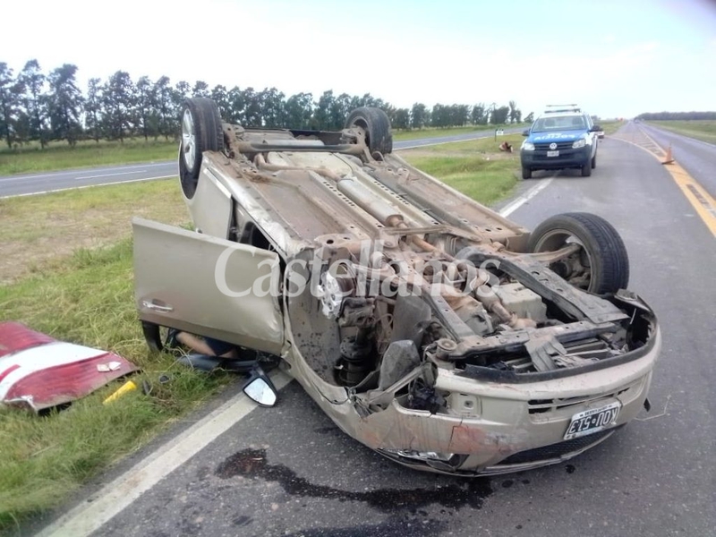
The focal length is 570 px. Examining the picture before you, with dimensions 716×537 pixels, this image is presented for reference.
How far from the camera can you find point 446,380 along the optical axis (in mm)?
2322

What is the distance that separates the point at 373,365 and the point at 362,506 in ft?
2.84

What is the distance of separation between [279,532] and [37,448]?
1455 mm

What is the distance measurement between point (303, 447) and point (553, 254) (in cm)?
214

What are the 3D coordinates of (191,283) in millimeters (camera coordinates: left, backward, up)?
(989, -3389, -88)

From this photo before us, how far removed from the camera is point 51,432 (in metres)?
3.04

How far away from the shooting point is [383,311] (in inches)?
124

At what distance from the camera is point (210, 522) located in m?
2.41

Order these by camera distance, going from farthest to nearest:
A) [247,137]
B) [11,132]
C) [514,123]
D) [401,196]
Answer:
[514,123], [11,132], [247,137], [401,196]

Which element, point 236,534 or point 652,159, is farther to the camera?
point 652,159

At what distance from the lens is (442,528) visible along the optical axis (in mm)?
2357

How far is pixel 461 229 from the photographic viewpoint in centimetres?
417

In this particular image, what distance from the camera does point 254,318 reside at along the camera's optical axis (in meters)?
3.28

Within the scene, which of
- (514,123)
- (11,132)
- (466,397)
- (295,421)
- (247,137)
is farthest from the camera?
(514,123)

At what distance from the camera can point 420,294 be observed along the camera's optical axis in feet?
9.46

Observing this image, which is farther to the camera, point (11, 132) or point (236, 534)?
point (11, 132)

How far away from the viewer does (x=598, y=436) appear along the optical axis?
261cm

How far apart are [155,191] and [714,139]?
122 ft

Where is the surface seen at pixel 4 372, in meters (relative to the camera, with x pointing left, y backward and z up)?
(2.20, -3.55, -0.65)

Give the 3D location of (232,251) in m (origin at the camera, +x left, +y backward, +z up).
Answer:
(0.71, -3.22, 0.09)

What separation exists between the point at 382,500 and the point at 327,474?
0.32 m

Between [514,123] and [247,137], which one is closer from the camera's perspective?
[247,137]

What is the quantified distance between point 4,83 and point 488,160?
105ft
